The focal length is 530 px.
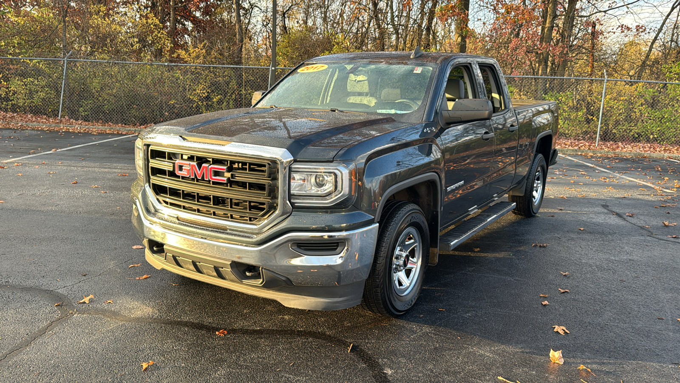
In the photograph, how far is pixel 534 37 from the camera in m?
20.4

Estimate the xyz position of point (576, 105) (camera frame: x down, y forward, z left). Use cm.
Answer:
(-263, 1634, -726)

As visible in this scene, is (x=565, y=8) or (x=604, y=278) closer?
(x=604, y=278)

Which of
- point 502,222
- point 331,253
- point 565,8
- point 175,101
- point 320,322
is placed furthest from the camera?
point 565,8

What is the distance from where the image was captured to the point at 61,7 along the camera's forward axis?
20.2 m

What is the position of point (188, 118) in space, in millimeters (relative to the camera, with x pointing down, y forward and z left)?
(-578, 4223, 1198)

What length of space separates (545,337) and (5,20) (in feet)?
71.4

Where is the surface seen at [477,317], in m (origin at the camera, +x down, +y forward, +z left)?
(0.96, 4.06, -1.05)

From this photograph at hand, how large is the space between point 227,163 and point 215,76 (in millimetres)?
13523

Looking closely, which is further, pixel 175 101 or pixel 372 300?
pixel 175 101

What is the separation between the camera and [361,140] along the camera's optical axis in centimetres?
349

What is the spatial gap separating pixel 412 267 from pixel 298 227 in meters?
1.29

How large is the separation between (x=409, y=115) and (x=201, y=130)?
66.0 inches

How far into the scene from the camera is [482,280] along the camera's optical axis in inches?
192

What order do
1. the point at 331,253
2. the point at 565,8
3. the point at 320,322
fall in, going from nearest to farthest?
the point at 331,253 → the point at 320,322 → the point at 565,8

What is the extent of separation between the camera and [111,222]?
6297 millimetres

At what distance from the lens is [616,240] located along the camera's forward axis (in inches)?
248

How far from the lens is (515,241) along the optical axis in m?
6.19

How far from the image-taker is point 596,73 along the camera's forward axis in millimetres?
22641

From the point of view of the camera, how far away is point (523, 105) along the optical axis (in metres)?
6.76

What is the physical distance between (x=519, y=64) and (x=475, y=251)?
17.4m

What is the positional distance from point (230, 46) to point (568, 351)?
20.3 metres

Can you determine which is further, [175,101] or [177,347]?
[175,101]
